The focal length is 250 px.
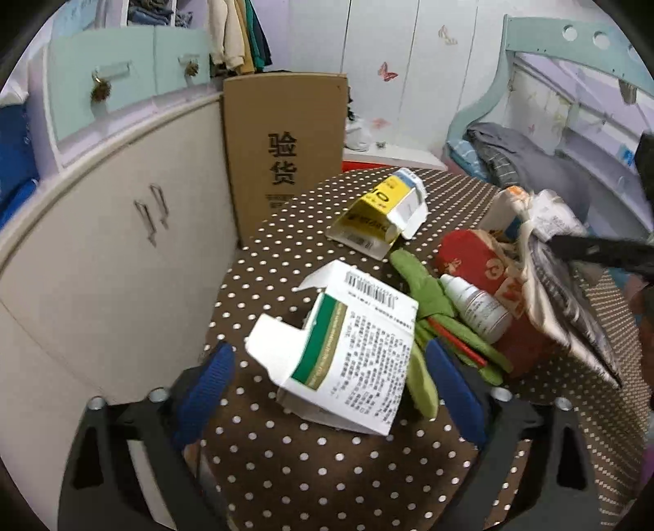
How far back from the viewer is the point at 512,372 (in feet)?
0.389

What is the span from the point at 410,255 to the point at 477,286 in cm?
5.5

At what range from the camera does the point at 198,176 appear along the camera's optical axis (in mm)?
665

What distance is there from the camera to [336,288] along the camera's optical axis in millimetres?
112

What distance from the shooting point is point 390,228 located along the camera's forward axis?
185 mm

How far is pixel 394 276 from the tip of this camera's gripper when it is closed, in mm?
80

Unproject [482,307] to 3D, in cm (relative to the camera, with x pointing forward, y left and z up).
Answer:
(13.3, -9.5, -2.2)

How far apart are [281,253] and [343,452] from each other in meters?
0.148

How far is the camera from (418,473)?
90 mm

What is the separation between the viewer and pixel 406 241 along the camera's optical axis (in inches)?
8.51

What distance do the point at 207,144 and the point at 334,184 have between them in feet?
2.133

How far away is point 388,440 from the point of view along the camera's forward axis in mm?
104

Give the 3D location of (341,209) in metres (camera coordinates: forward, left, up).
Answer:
(0.245, -0.012, 0.063)

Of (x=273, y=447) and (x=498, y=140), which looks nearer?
(x=273, y=447)

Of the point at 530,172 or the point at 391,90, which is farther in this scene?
the point at 391,90

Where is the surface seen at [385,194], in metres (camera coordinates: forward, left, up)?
(0.183, -0.044, 0.060)

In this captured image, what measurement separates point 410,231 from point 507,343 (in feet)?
0.389

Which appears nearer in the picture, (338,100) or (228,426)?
(228,426)

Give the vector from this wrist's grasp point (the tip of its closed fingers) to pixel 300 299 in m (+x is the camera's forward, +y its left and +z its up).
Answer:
(0.034, 0.019, 0.017)

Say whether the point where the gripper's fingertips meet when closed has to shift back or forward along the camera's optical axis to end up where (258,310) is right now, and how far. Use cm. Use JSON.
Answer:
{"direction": "forward", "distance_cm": 2.6}

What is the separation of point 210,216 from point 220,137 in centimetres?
30.5

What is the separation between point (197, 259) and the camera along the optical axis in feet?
2.397

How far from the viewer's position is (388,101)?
126.8cm

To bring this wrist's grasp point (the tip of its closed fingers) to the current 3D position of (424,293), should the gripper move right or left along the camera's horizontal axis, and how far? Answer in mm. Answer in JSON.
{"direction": "right", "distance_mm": 59}

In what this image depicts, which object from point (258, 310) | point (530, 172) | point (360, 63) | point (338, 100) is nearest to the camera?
point (258, 310)

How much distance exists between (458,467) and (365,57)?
1.681 metres

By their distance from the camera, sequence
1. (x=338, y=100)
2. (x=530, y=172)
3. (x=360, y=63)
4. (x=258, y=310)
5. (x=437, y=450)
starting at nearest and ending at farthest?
(x=437, y=450), (x=258, y=310), (x=338, y=100), (x=530, y=172), (x=360, y=63)
